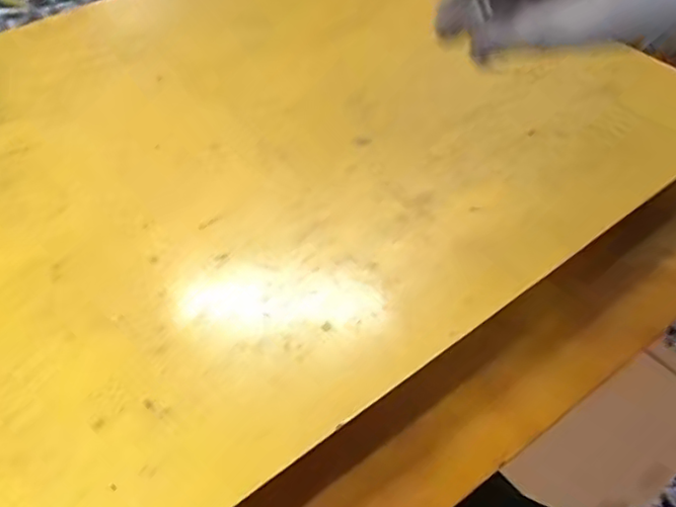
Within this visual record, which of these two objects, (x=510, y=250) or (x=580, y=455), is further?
(x=580, y=455)

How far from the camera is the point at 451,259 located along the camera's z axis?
42.1 centimetres

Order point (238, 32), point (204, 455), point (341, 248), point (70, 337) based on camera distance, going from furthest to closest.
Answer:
1. point (238, 32)
2. point (341, 248)
3. point (70, 337)
4. point (204, 455)

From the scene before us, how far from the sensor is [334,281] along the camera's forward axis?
0.401 m

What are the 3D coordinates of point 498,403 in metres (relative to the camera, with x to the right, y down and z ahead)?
(0.103, 0.099, 0.413)

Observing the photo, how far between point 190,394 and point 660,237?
0.367m

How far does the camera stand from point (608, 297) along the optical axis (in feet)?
1.562

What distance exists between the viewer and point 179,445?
319mm

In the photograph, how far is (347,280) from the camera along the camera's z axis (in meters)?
0.401

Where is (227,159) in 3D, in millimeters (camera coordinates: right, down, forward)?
(-84, -70, 479)

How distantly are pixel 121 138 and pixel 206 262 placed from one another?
0.144m

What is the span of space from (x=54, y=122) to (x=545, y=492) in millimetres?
820

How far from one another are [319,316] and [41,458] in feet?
0.573

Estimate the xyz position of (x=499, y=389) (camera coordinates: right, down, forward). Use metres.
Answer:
(0.106, 0.091, 0.421)

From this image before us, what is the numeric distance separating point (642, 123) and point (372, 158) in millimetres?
214

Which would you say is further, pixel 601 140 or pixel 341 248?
pixel 601 140

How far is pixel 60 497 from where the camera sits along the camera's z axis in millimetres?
294

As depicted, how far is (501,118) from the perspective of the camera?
1.680 ft

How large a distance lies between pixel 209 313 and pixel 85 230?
112 mm

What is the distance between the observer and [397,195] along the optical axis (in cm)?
45.7

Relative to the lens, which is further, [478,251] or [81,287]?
[478,251]

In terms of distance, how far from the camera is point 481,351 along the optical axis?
430 mm

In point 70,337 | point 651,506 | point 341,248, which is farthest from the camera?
point 651,506
